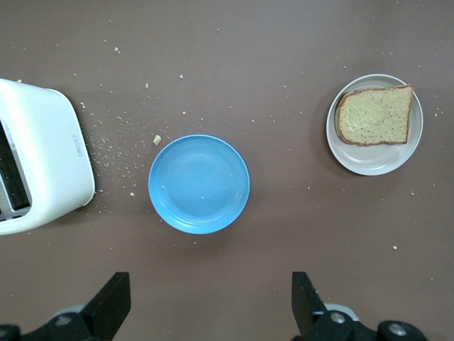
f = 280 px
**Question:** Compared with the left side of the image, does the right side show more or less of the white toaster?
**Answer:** less

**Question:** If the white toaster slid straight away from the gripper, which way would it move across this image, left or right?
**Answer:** left

